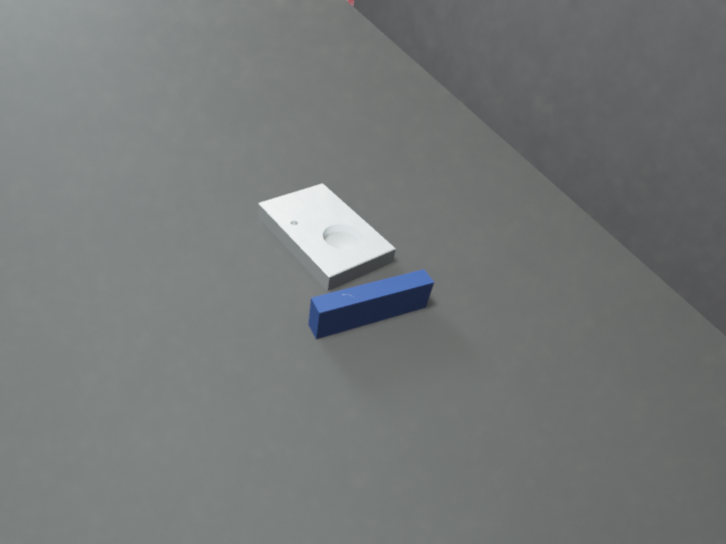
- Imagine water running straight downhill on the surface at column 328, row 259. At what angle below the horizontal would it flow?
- approx. 0 deg
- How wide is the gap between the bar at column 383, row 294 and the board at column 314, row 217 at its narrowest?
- approx. 0.7 inches
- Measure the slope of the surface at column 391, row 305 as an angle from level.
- approx. 90 deg
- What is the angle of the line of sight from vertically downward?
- approx. 47 deg
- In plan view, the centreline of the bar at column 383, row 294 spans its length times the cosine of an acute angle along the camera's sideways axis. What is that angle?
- approx. 26 deg
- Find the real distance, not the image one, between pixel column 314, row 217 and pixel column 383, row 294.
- approx. 2.9 inches
